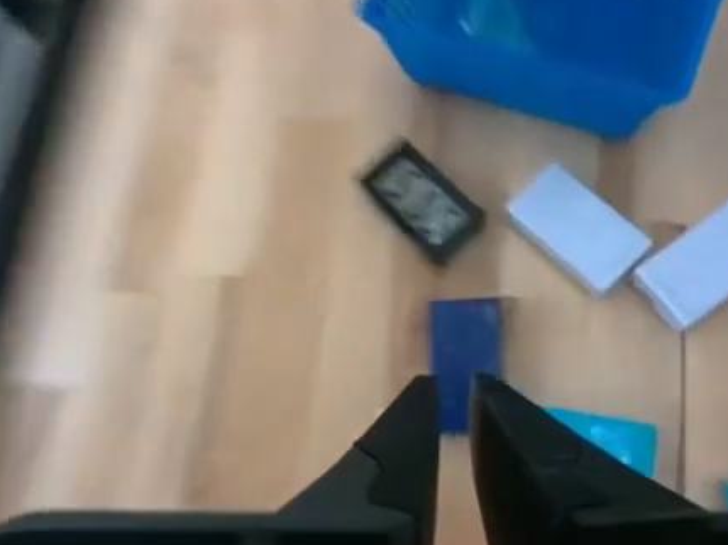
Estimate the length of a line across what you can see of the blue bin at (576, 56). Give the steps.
Actual span ≈ 13.7 cm
Opposite edges: (402, 64), (698, 64)
Span in the image = 698 - 402 = 296 px
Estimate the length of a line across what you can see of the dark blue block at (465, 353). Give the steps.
Actual span ≈ 6.0 cm
Opposite edges: (465, 300), (465, 432)
Span in the image = 432 - 300 = 132 px
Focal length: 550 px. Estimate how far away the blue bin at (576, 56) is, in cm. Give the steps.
Distance from the camera = focal length × actual span / span in the image = 550 × 13.7 / 296 = 25.5 cm
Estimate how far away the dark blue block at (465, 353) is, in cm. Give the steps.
Distance from the camera = focal length × actual span / span in the image = 550 × 6.0 / 132 = 25.0 cm
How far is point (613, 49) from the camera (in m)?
0.237
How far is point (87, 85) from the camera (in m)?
0.333
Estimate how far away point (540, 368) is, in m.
0.258
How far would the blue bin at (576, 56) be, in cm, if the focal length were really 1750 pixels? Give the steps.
Distance from the camera = focal length × actual span / span in the image = 1750 × 13.7 / 296 = 81.0 cm
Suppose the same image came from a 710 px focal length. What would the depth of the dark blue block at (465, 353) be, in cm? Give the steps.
Distance from the camera = focal length × actual span / span in the image = 710 × 6.0 / 132 = 32.3 cm
